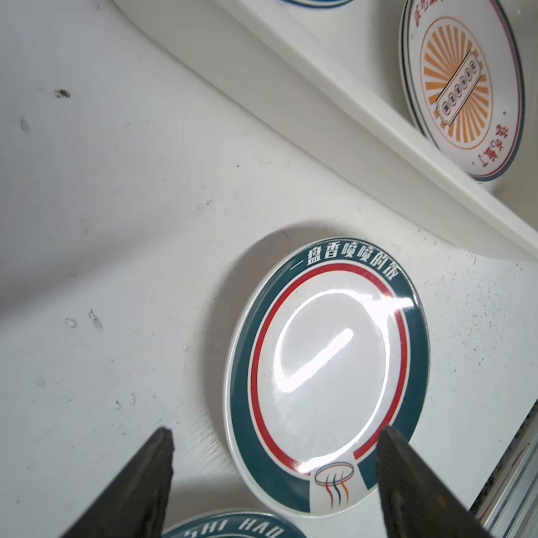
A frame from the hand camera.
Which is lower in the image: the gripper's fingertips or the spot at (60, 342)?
the gripper's fingertips

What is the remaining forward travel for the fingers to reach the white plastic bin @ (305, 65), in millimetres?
76 millimetres

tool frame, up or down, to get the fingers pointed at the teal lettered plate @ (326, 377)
down

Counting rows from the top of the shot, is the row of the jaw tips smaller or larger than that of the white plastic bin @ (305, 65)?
larger

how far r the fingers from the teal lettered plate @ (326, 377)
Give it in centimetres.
14.2 centimetres

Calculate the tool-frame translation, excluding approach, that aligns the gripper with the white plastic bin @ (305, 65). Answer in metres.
right by 0.013 metres / up by 0.099 metres

